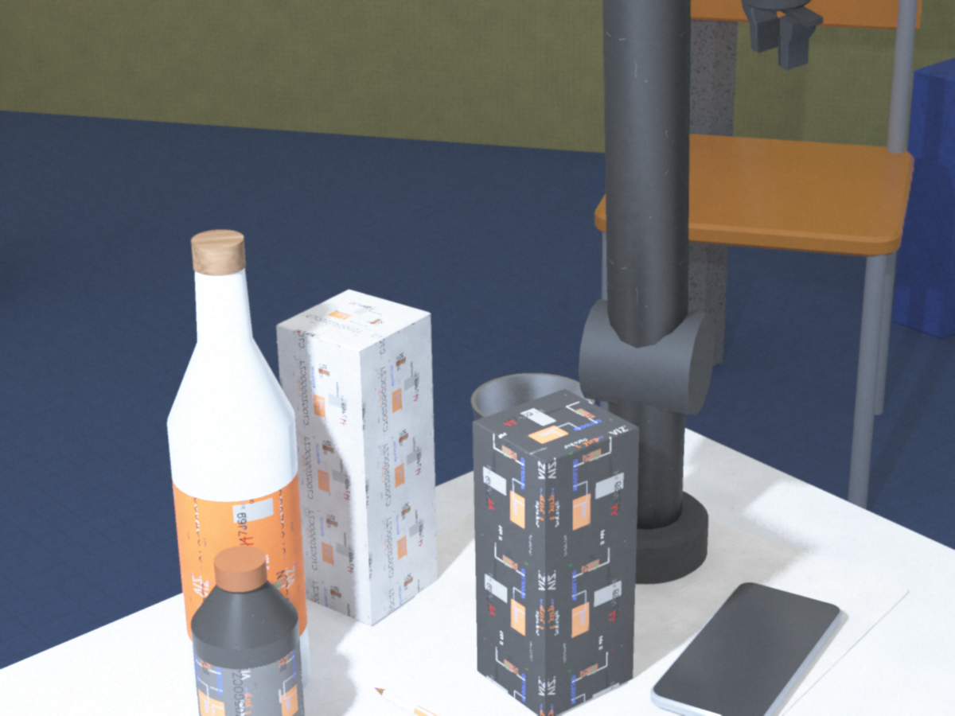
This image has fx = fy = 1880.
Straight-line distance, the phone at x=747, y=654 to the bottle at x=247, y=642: 1 foot.
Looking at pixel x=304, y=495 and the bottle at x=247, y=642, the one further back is pixel x=304, y=495.
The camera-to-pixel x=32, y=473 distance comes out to 10 feet.
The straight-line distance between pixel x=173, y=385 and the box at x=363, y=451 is 7 feet.
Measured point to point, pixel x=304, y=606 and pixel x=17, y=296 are 9 feet apart.
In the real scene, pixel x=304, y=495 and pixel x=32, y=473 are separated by 6 feet, point to point.
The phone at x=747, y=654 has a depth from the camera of 4 feet.
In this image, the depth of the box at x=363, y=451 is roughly 4 feet.
